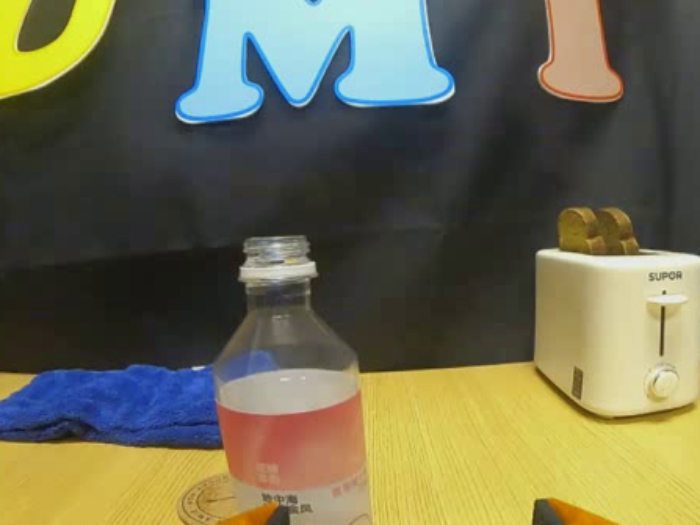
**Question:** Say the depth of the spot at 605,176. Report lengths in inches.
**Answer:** 24.0

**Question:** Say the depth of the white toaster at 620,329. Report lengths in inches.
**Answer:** 14.3

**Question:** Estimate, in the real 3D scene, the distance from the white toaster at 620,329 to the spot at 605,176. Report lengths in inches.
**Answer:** 13.4

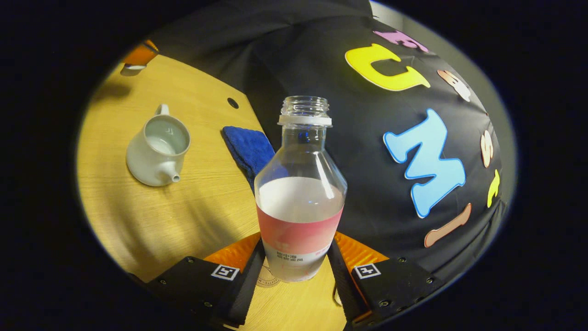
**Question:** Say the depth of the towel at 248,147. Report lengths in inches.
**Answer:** 12.9

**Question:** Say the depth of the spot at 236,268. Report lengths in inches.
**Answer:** 2.6

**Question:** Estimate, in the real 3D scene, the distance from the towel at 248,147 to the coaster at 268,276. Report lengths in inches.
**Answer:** 12.1

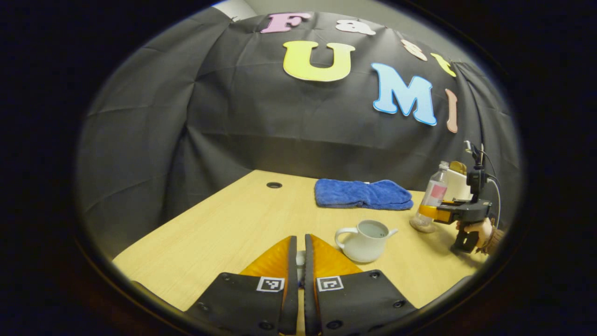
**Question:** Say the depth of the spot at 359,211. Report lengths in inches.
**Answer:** 15.1

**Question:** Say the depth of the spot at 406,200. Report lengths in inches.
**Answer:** 15.0

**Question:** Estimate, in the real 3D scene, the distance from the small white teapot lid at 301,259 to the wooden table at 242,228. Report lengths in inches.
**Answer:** 8.4

